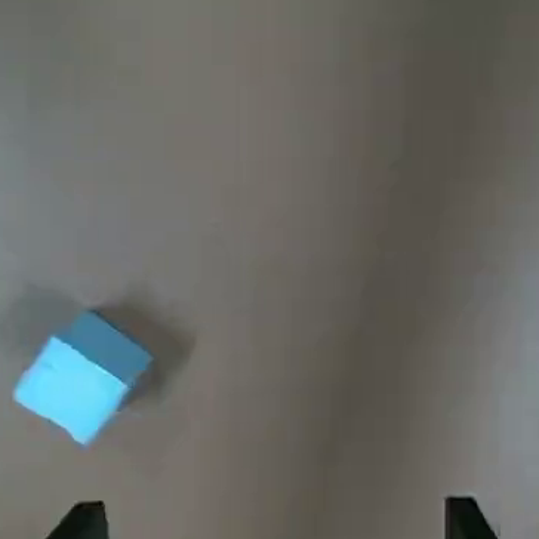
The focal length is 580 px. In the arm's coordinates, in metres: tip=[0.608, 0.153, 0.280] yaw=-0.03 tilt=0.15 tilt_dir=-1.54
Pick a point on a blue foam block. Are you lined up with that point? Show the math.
Blue foam block: at (89, 366)
Where the gripper would land: (298, 276)
Offset right in the picture ≈ -0.137 m
Offset up in the picture ≈ -0.044 m
Picture right, in the arm's axes = (cos(yaw), sin(yaw)) = (cos(-0.03), sin(-0.03)) = (1.000, -0.030)
Picture up, in the arm's axes = (-sin(yaw), cos(yaw)) = (0.030, 1.000)
Move = offset right × picture right + offset up × picture up = -0.137 × (1.000, -0.030) + (-0.044) × (0.030, 1.000) = (-0.138, -0.040) m
Target = tip + move = (0.608, 0.153) + (-0.138, -0.040) = (0.470, 0.113) m
Distance to move = √((-0.138)² + (-0.040)²) = 0.144 m
Lined up (within 0.02 m)? 0.144 ≥ 0.02, so no
